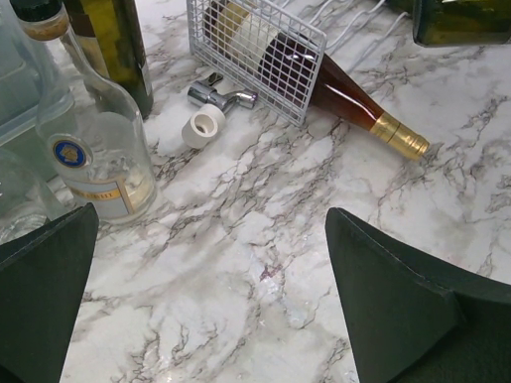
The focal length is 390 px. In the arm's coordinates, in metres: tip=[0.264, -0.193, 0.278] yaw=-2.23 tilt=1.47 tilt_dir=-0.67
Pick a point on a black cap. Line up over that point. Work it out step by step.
Black cap: at (34, 1)
Spot straight below the gripper: (216, 344)
Error right in the image ≈ -0.109 m
Error up in the image ≈ 0.144 m
Image right, in the arm's axes = (cos(yaw), sin(yaw)) = (cos(-2.23), sin(-2.23)) = (-0.612, -0.790)
Image up, in the arm's axes = (-sin(yaw), cos(yaw)) = (0.790, -0.612)
Move = error right × image right + error up × image up = -0.109 × (-0.612, -0.790) + 0.144 × (0.790, -0.612) = (0.180, -0.002) m
Target = tip + move = (0.264, -0.193) + (0.180, -0.002) = (0.444, -0.195) m
Length of the move = √(0.180² + (-0.002)²) = 0.180 m
Lined up already (within 0.02 m)? 0.180 ≥ 0.02, so no
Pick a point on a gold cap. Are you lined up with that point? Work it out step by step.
Gold cap: at (387, 128)
Spot straight below the gripper: (216, 344)
Error right in the image ≈ 0.196 m
Error up in the image ≈ 0.222 m
Image right, in the arm's axes = (cos(yaw), sin(yaw)) = (cos(-2.23), sin(-2.23)) = (-0.612, -0.790)
Image up, in the arm's axes = (-sin(yaw), cos(yaw)) = (0.790, -0.612)
Move = error right × image right + error up × image up = 0.196 × (-0.612, -0.790) + 0.222 × (0.790, -0.612) = (0.055, -0.291) m
Target = tip + move = (0.264, -0.193) + (0.055, -0.291) = (0.319, -0.484) m
Length of the move = √(0.055² + (-0.291)²) = 0.296 m
Lined up (within 0.02 m)? 0.296 ≥ 0.02, so no
